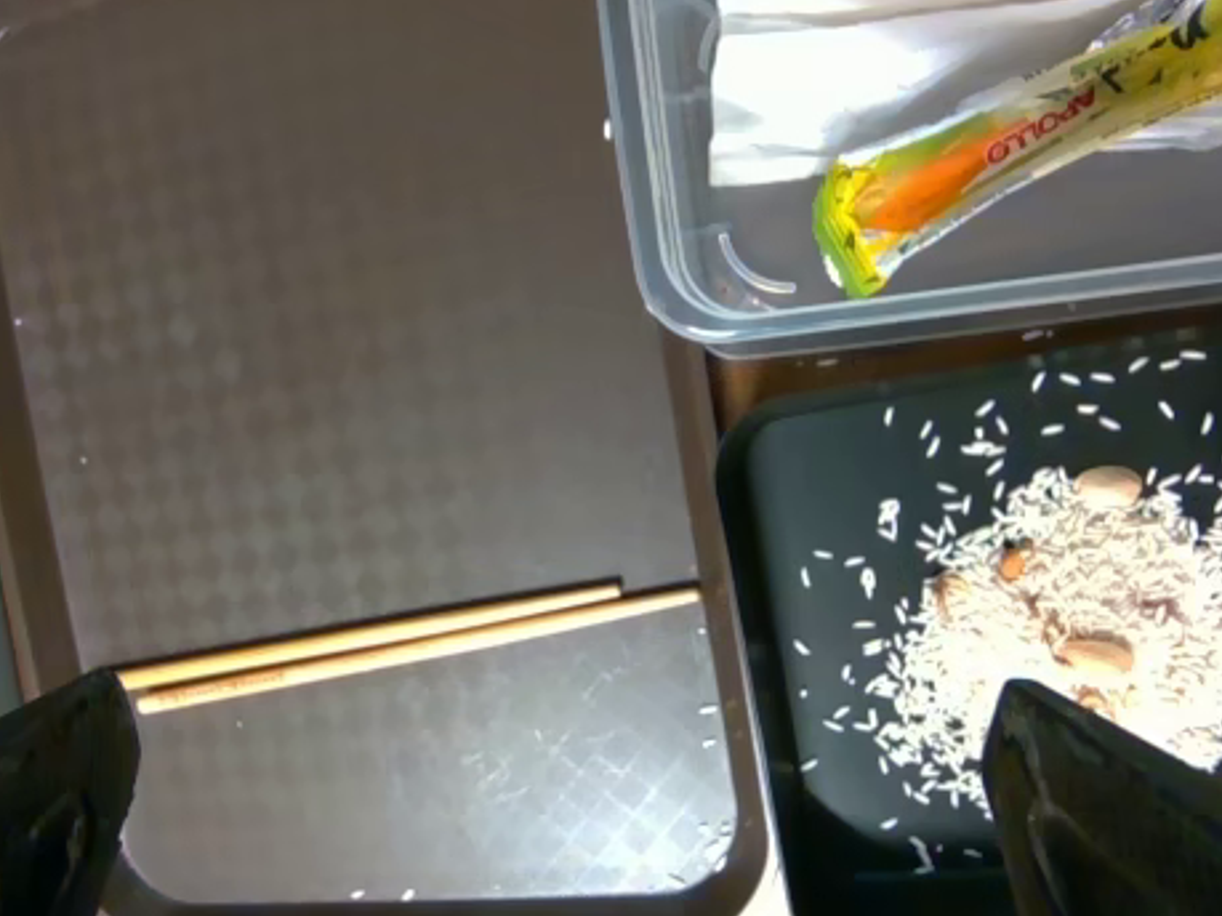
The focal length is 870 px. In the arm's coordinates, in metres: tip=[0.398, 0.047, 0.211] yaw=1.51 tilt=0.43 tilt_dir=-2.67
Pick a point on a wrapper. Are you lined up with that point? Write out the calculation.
Wrapper: pixel (1063, 110)
Where the gripper would land: (689, 506)
Gap right in the picture ≈ 0.106 m
Gap up in the picture ≈ 0.121 m
Picture right, in the arm's axes = (cos(yaw), sin(yaw)) = (cos(1.51), sin(1.51)) = (0.061, 0.998)
Picture up, in the arm's axes = (-sin(yaw), cos(yaw)) = (-0.998, 0.061)
Move = gap right · picture right + gap up · picture up = 0.106 · (0.061, 0.998) + 0.121 · (-0.998, 0.061) = (-0.114, 0.113) m
New position = tip + move = (0.398, 0.047) + (-0.114, 0.113) = (0.284, 0.160) m
Distance to move = √((-0.114)² + 0.113²) = 0.161 m
Lined up (within 0.02 m)? 0.161 ≥ 0.02, so no
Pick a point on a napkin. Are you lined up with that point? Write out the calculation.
Napkin: pixel (874, 59)
Where the gripper would land: (689, 506)
Gap right in the picture ≈ 0.055 m
Gap up in the picture ≈ 0.140 m
Picture right, in the arm's axes = (cos(yaw), sin(yaw)) = (cos(1.51), sin(1.51)) = (0.061, 0.998)
Picture up, in the arm's axes = (-sin(yaw), cos(yaw)) = (-0.998, 0.061)
Move = gap right · picture right + gap up · picture up = 0.055 · (0.061, 0.998) + 0.140 · (-0.998, 0.061) = (-0.136, 0.063) m
New position = tip + move = (0.398, 0.047) + (-0.136, 0.063) = (0.262, 0.110) m
Distance to move = √((-0.136)² + 0.063²) = 0.150 m
Lined up (within 0.02 m)? 0.150 ≥ 0.02, so no
